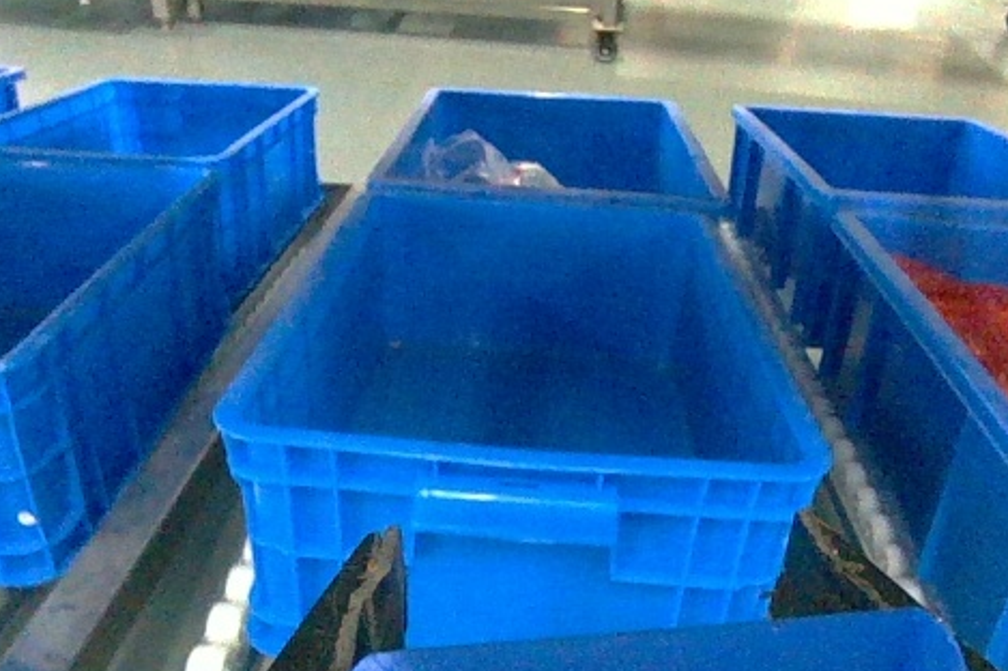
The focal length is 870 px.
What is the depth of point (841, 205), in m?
0.81
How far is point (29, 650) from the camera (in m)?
0.49
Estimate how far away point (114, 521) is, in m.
0.59
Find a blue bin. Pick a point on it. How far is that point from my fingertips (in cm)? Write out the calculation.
Where the fingertips would meet: at (592, 561), depth ≈ 10.0 cm
Blue bin: at (617, 472), depth ≈ 42.3 cm
Forward = object depth - fingertip depth = 42.3 - 10.0 = 32.3 cm
Right of the fingertips ≈ 4.0 cm
Down from the fingertips ≈ 2.9 cm
Total distance = √(forward² + right² + down²) = √(32.3² + 4.0² + 2.9²) = 32.7 cm
